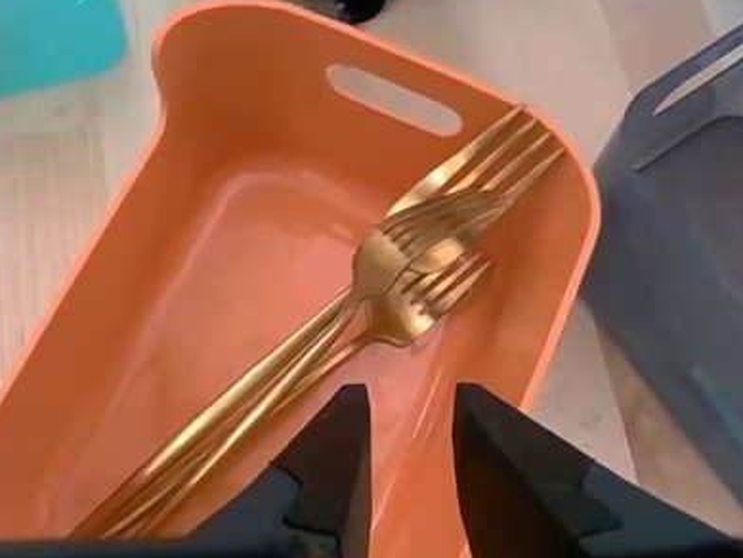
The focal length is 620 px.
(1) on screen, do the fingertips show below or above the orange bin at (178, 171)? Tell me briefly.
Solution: In the frame, the fingertips are below the orange bin at (178, 171).
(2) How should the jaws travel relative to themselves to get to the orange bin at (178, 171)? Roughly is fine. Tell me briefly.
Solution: It's 7 cm left, 3 cm up and 13 cm forward.
